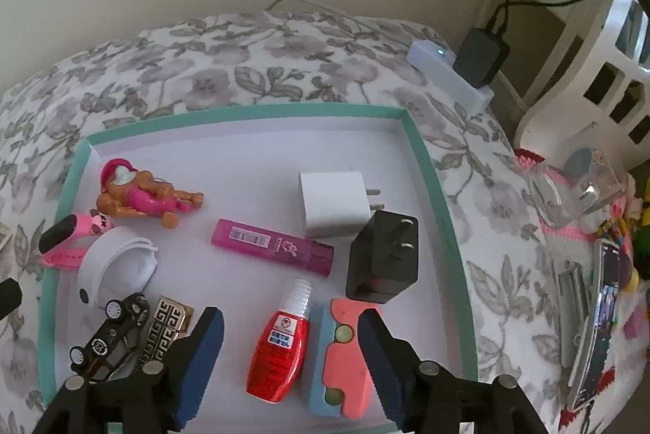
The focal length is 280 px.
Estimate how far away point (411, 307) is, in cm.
17.4
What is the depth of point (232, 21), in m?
0.317
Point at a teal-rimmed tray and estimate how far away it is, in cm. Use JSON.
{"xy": [439, 209], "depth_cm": 17.9}
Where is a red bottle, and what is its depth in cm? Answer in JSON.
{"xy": [279, 356], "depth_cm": 14.3}
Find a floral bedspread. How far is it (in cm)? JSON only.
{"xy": [237, 71], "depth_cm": 26.3}
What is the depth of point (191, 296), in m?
0.175
